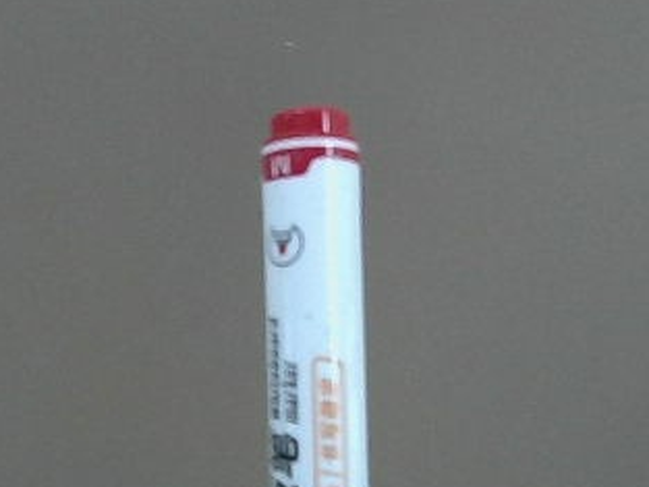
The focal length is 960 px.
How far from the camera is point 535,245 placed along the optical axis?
1.151ft

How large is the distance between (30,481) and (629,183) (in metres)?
0.241

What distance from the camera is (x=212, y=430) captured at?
343mm

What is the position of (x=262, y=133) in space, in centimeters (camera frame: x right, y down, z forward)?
(-2.3, -3.9, 34.8)

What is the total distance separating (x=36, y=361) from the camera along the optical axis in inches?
13.43

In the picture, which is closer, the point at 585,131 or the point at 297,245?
the point at 297,245

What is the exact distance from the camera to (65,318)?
34.2 cm

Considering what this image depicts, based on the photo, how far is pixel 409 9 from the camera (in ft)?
1.153

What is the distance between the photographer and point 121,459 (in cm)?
34.1

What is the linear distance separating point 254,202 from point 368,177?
0.042 m

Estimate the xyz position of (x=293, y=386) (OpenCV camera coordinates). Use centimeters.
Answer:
(-0.4, 2.0, 13.1)

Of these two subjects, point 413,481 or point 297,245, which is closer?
point 297,245

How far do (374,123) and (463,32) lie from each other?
4.5cm

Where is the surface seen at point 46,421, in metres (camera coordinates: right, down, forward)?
(-0.101, 0.065, 0.341)

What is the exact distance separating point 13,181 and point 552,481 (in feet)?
0.729

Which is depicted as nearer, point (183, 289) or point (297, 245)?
point (297, 245)

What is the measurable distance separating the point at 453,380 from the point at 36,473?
15.5cm

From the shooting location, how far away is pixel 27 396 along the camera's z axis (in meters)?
0.341

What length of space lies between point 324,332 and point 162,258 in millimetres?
221

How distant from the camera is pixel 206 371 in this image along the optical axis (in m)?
0.344

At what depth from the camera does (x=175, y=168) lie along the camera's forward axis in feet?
1.134
